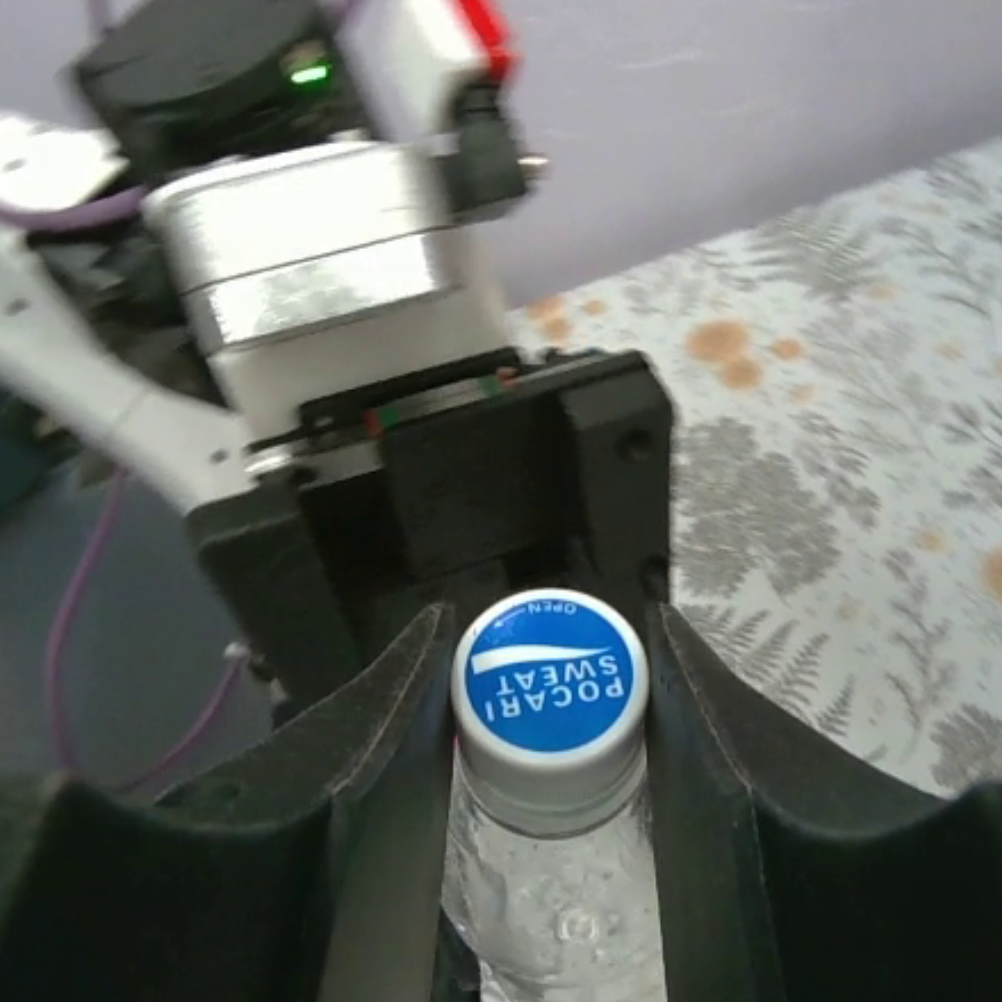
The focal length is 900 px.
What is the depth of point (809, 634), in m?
0.513
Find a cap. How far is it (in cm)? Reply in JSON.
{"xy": [549, 670], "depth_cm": 12.7}
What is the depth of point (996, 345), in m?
0.591
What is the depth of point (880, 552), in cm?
52.9
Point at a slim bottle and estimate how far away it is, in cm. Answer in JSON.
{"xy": [549, 896], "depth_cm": 14.6}
